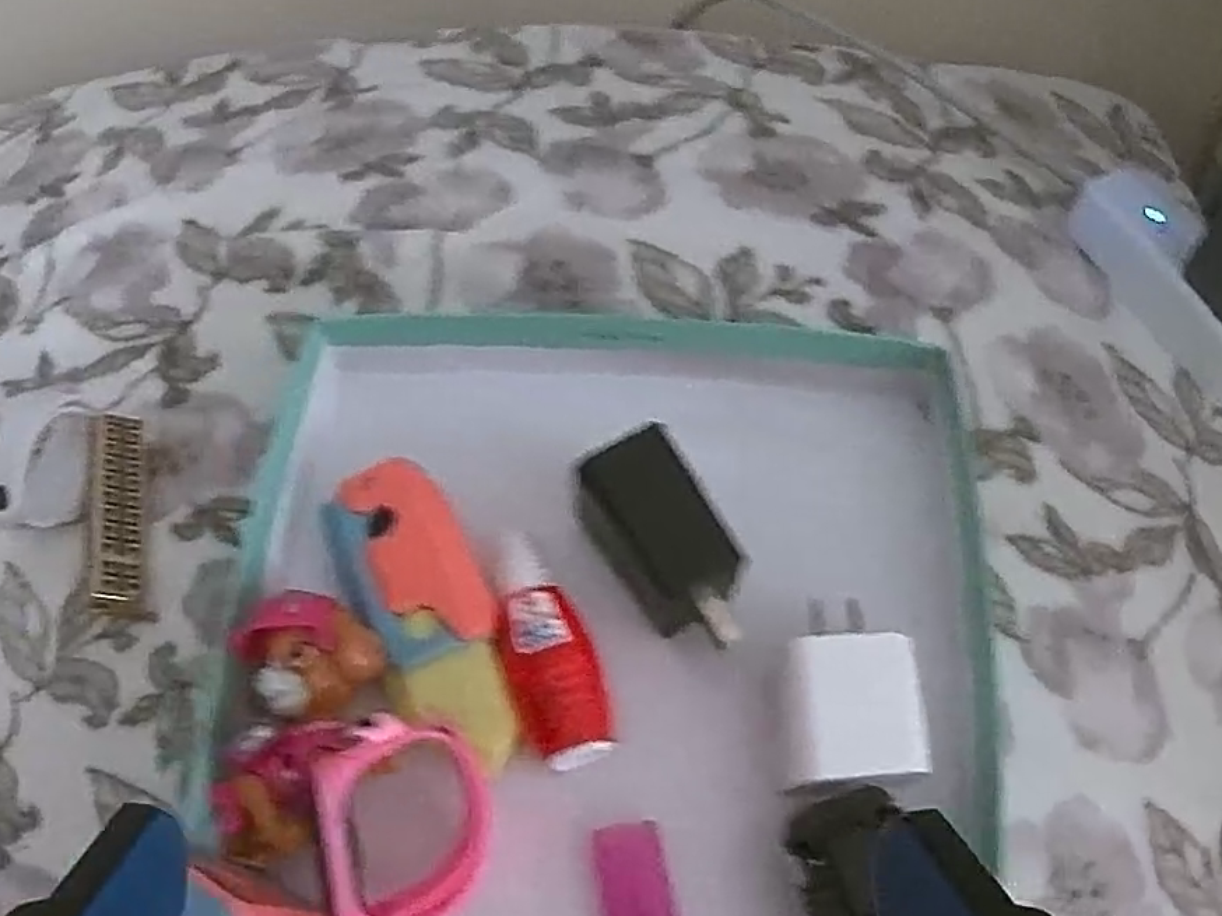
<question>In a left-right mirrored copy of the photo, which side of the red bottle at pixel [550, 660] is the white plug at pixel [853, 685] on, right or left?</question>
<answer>left</answer>
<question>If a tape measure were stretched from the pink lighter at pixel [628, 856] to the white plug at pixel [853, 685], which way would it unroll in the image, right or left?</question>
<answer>right</answer>
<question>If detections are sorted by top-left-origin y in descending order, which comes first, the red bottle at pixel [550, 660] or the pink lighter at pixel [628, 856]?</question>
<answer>the pink lighter</answer>
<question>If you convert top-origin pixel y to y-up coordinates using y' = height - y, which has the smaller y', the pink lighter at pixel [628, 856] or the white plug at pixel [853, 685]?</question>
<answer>the pink lighter</answer>
